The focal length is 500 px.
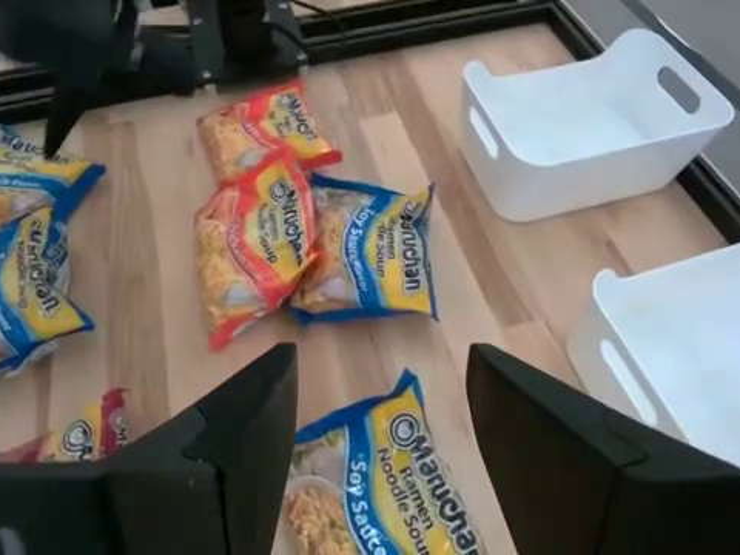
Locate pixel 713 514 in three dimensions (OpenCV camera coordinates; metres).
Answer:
(0.031, 0.021, 0.046)

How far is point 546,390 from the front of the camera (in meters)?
0.08

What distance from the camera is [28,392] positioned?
367mm

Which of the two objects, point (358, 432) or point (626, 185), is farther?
point (626, 185)

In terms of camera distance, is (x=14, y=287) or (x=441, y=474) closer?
(x=441, y=474)

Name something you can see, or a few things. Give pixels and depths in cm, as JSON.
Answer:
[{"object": "blue packet", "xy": [369, 494], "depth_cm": 29.7}]

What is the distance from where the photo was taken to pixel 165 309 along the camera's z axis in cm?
41.0

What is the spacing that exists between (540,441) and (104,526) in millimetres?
61

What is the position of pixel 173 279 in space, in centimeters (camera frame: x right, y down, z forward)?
(-17.2, 0.2, 42.5)

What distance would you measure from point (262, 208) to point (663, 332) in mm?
331

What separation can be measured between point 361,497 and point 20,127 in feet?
1.75

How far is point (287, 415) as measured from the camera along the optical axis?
3.57 inches

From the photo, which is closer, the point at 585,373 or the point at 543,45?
the point at 585,373

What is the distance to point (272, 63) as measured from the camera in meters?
0.56

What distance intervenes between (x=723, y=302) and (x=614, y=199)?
12.4 centimetres

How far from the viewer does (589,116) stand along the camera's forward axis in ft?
1.75

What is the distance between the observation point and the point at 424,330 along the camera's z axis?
1.332 ft

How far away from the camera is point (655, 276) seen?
1.244 feet
